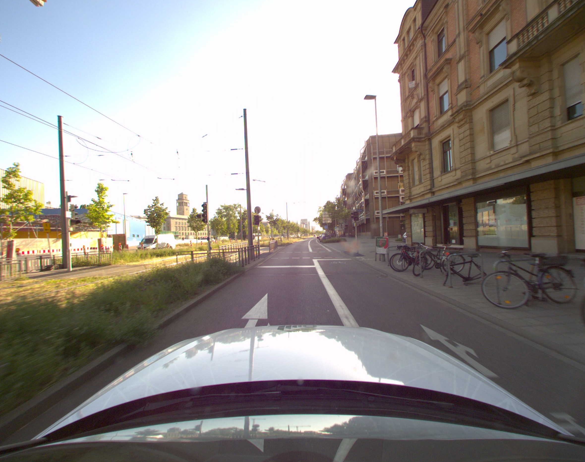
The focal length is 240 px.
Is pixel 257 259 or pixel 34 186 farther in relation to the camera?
pixel 34 186

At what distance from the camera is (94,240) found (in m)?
31.1

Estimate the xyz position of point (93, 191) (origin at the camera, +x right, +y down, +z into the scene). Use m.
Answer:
(-23.12, -4.51, 28.15)

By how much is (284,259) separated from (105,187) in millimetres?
26760

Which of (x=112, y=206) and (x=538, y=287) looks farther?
(x=112, y=206)

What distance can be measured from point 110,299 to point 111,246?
31.8m

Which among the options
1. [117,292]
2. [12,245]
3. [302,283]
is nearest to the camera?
[117,292]

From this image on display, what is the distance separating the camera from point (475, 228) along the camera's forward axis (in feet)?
44.8

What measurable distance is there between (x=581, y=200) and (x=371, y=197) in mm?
41597

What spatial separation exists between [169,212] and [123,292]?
22.1 metres

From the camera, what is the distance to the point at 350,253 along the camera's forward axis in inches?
703

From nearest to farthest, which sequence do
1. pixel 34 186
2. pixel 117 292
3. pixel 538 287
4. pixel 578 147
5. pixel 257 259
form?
pixel 538 287
pixel 117 292
pixel 578 147
pixel 257 259
pixel 34 186

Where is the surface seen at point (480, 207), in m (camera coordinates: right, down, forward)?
(10.59, -1.28, 13.45)

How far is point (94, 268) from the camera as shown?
14.7 m

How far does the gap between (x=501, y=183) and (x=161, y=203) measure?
87.6 ft

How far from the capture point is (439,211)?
57.8 ft

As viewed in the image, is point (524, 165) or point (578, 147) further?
point (524, 165)

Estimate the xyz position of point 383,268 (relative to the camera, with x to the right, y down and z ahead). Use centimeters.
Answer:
(381, 154, 998)

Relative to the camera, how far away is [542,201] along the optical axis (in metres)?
9.92

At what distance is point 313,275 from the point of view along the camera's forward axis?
29.3 ft

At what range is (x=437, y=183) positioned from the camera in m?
17.4

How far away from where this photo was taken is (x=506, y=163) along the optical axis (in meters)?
11.5

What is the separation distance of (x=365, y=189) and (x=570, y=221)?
47.3m
